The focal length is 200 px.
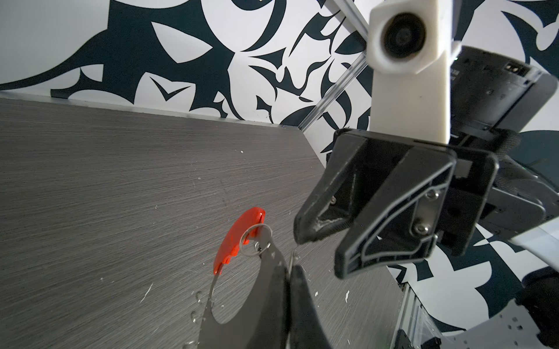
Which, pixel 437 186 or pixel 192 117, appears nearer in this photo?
pixel 437 186

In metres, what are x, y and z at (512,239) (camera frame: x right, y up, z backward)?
(0.221, -0.067, -0.191)

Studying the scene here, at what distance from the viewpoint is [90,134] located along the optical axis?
33.8cm

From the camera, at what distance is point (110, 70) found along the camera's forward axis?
37.2cm

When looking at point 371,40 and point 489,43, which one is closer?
point 371,40

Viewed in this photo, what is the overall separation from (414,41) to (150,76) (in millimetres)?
493

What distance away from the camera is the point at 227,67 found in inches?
19.71

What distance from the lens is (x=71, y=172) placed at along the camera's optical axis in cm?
29.4

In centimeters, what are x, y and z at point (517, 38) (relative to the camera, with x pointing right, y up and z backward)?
(62.1, 32.3, -52.2)

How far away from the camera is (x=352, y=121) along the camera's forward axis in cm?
81.7

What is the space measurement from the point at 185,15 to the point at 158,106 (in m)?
0.21

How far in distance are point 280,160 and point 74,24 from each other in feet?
1.67

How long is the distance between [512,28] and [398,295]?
804 millimetres

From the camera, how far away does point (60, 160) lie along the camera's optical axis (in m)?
0.29

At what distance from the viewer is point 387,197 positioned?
0.09 meters

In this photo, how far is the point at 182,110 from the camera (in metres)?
0.53

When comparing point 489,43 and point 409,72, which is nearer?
point 409,72

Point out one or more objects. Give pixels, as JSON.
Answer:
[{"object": "small split ring", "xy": [257, 241]}]
